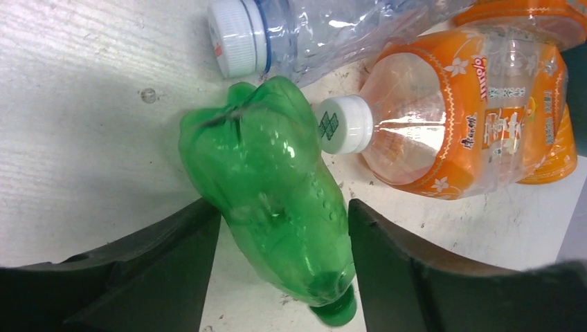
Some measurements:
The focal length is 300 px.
Q: Give me the range from the camera to point (557, 70).
A: Its depth is about 0.212 meters.
Q: Estimate the distance between the camera and the crushed green bottle located at (276, 200).
A: Estimated at 0.118 meters.
Q: As seen in the photo, which lies farther from the camera: point (392, 158) or point (116, 68)?
A: Point (392, 158) is the more distant one.
